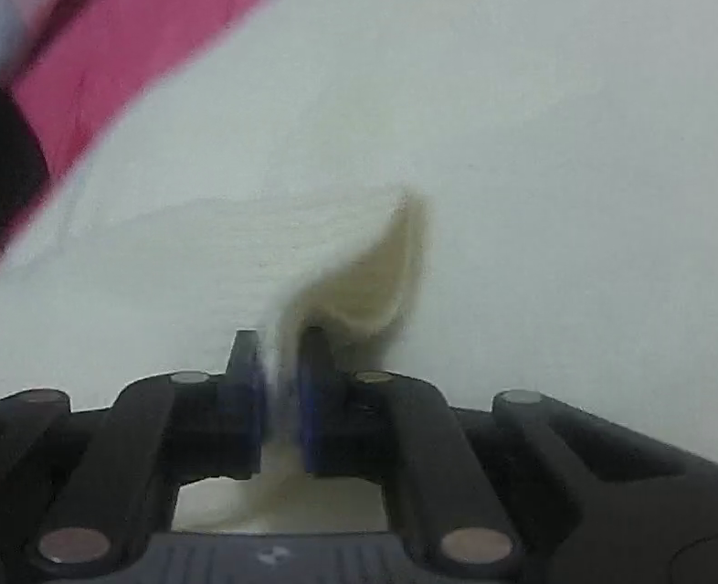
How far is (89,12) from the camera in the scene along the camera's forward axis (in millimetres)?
434

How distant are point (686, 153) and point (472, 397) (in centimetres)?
7.2

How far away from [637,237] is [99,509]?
0.391 ft

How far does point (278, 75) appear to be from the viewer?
0.237 meters

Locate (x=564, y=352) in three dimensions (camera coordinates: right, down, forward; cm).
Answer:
(4.3, 1.3, 13.9)

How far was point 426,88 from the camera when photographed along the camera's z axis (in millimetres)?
194

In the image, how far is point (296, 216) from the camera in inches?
6.85

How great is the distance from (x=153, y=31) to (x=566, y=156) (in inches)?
10.98

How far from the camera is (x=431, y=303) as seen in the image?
164mm

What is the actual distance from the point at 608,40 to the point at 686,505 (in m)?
0.134

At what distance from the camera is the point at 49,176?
0.383 metres

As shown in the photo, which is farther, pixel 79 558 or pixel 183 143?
pixel 183 143

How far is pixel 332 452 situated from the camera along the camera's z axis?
0.306ft

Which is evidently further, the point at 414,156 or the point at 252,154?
the point at 252,154

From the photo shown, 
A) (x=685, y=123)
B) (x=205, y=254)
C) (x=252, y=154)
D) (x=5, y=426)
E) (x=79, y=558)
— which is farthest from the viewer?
(x=252, y=154)

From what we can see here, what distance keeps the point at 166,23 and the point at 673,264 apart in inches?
12.04

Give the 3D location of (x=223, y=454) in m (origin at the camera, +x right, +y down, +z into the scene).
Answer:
(-0.018, 0.023, 0.092)

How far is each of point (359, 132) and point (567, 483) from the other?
5.99 inches

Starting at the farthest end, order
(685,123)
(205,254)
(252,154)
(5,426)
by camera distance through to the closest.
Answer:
(252,154), (205,254), (685,123), (5,426)

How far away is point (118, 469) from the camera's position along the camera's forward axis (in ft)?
0.232

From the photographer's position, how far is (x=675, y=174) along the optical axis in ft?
0.454

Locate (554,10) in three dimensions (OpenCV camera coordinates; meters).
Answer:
(0.057, -0.077, 0.175)

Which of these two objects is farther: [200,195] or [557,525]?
[200,195]
